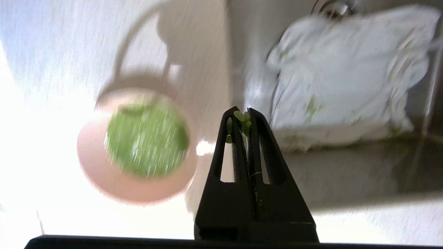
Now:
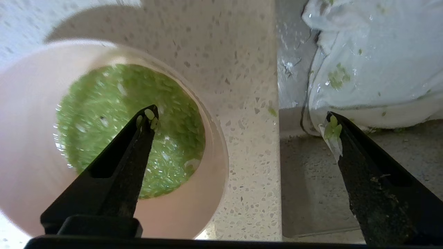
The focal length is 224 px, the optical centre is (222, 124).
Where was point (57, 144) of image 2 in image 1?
[105, 146]
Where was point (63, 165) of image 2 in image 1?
[104, 158]
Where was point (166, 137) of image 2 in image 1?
[166, 144]
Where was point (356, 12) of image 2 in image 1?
[304, 59]
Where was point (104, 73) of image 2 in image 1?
[133, 107]
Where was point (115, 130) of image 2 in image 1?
[137, 139]
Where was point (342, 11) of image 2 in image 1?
[294, 58]
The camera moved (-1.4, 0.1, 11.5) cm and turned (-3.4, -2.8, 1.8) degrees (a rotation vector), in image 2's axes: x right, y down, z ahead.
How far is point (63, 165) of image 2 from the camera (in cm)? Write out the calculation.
In image 1: (104, 158)
Lens distortion: small
With the camera's turn undone = (104, 158) rotated by (3.4, 2.8, -1.8) degrees = (119, 147)
Shift in x = 119 − 63 = 56 px
Pixels from centre = 119 − 222 = -103 px
Depth = (focal length × move right − pixels from centre × move ahead) / shift = (224 × (-1.4) − (-103) × 11.5) / 56 = (-313.6 − (-1184.5)) / 56 = 870.9 / 56 = 15.6 cm
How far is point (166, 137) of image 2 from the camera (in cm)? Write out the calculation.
In image 1: (166, 144)
Lens distortion: small
With the camera's turn undone = (166, 144) rotated by (3.4, 2.8, -1.8) degrees = (178, 132)
Shift in x = 178 − 166 = 12 px
Pixels from centre = 178 − 222 = -44 px
Depth = (focal length × move right − pixels from centre × move ahead) / shift = (224 × (-1.4) − (-44) × 11.5) / 12 = (-313.6 − (-506)) / 12 = 192.4 / 12 = 16.0 cm
